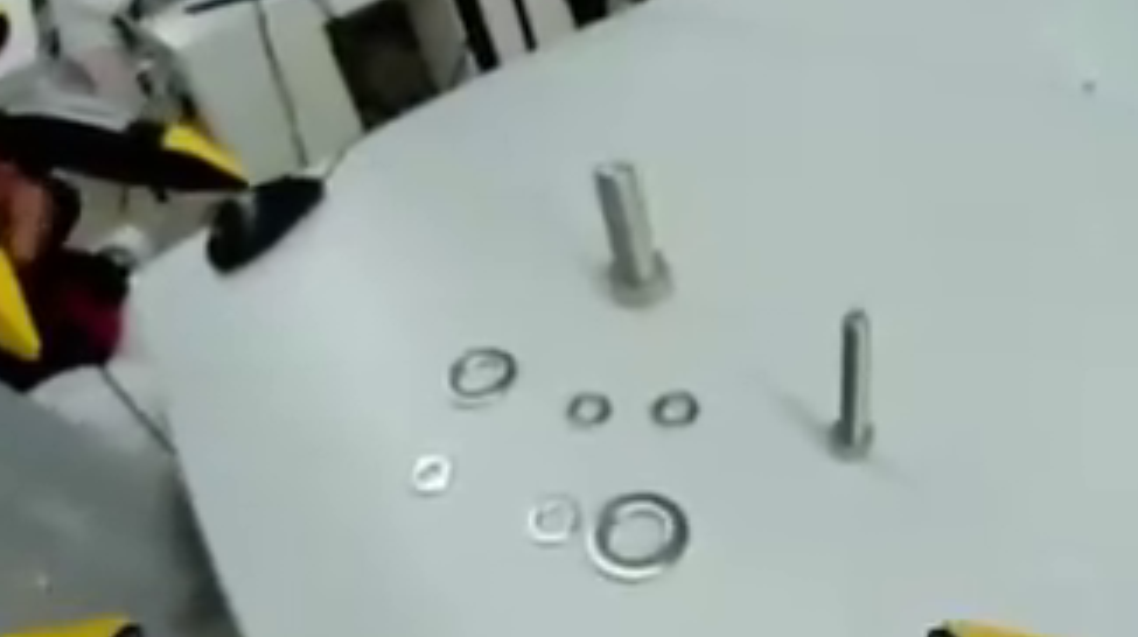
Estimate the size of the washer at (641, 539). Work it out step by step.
Actual size: about 3.4 cm
Edges: (590, 539), (688, 539)
Apparent size = 688 - 590 = 98 px
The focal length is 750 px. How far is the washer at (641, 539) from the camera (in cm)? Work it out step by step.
Distance from the camera = focal length * actual size / apparent size = 750 * 3.4 / 98 = 26.0 cm
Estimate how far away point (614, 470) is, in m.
0.27
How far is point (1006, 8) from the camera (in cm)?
51.0
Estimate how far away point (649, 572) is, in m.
0.23
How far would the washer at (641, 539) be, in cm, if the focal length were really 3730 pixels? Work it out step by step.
Distance from the camera = focal length * actual size / apparent size = 3730 * 3.4 / 98 = 129.4 cm
